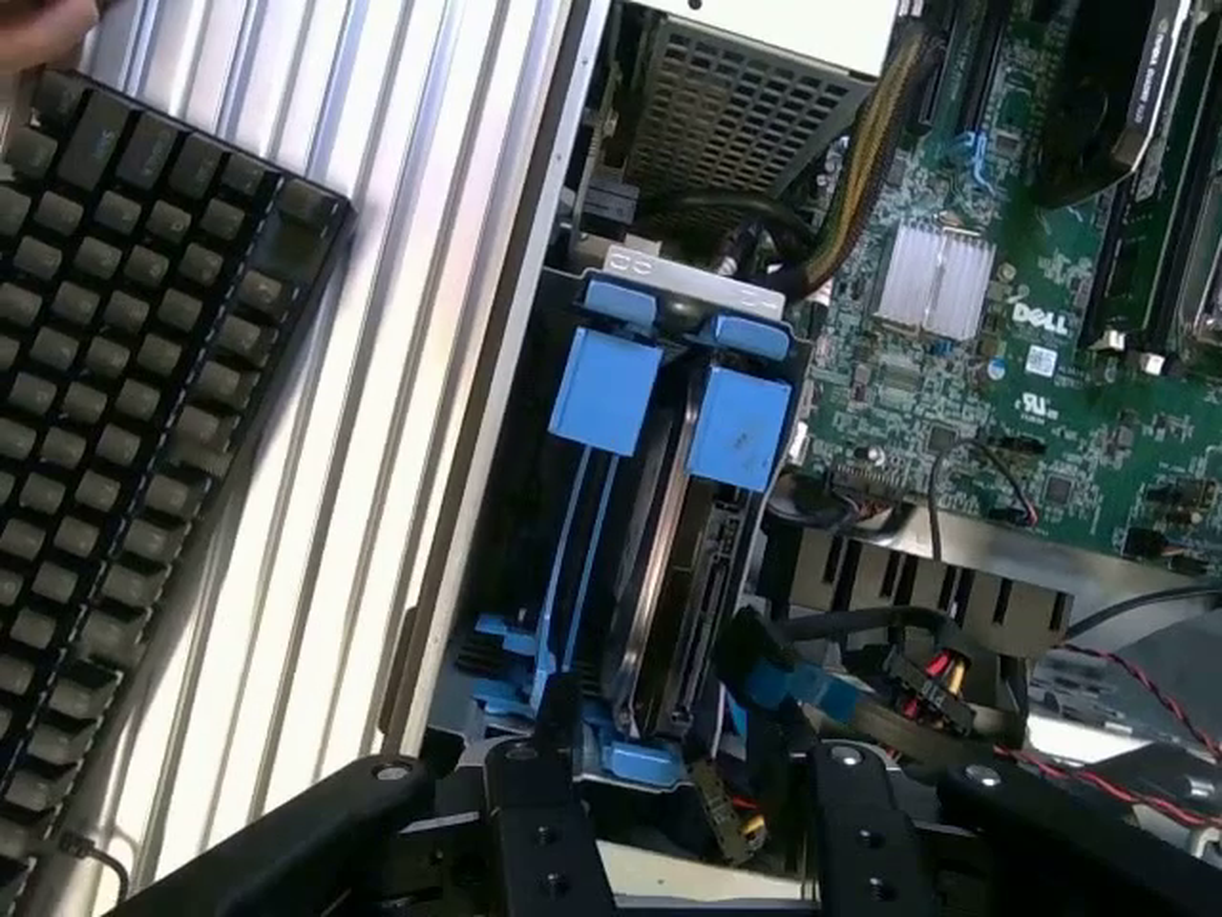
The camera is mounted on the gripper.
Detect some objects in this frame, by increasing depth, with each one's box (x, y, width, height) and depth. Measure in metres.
1. silver heat sink: [624, 17, 249, 178], 0.203 m
2. hard drive: [1033, 0, 160, 208], 0.273 m
3. silver heat sink: [874, 224, 123, 118], 0.315 m
4. green motherboard: [804, 2, 418, 571], 0.335 m

